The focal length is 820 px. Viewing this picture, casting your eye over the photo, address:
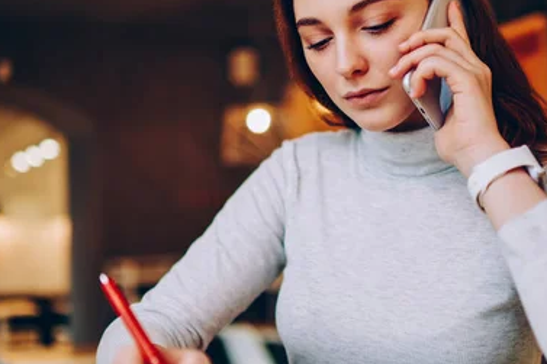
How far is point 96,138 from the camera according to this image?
8.20m

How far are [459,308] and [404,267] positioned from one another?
12 cm

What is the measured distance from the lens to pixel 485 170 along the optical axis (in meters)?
1.00

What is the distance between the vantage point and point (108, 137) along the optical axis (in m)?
8.25

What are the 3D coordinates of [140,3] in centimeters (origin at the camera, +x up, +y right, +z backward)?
(161, -120, -741)

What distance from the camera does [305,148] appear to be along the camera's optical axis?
5.09 ft

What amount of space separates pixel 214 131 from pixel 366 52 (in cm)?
754

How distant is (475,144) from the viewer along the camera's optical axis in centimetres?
105

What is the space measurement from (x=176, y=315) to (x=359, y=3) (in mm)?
560

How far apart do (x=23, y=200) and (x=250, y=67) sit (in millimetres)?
7814

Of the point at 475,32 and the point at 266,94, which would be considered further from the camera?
the point at 266,94

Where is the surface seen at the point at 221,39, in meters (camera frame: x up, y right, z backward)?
(1.50, -0.55, -8.65)

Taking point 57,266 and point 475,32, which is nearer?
point 475,32

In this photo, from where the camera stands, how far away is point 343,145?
1.53 m

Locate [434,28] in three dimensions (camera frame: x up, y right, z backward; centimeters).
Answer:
(22, 23, -117)

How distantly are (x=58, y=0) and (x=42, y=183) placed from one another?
8059mm

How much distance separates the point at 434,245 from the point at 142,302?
47cm

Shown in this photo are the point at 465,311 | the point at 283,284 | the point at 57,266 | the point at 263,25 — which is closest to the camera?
the point at 465,311

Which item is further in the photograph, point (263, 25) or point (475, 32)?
point (263, 25)

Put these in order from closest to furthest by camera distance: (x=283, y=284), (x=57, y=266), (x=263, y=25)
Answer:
(x=283, y=284)
(x=263, y=25)
(x=57, y=266)

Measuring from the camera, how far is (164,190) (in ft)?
27.9

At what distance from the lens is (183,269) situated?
138 centimetres

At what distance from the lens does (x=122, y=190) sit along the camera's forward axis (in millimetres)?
8319
